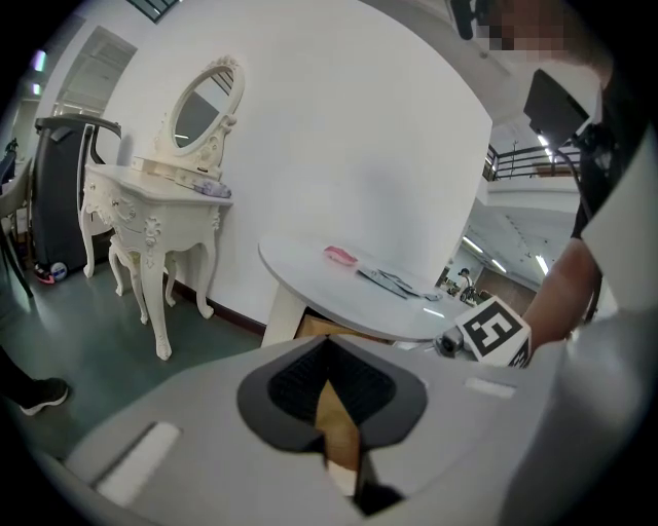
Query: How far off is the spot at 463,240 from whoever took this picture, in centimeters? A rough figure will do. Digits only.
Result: 400
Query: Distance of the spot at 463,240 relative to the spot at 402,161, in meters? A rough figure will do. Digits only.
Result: 5.17
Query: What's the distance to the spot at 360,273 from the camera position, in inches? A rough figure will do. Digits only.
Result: 16
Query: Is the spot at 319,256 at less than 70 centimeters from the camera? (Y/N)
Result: Y
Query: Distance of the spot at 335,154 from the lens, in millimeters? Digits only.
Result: 643
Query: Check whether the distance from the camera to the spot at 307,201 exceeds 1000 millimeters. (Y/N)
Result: N
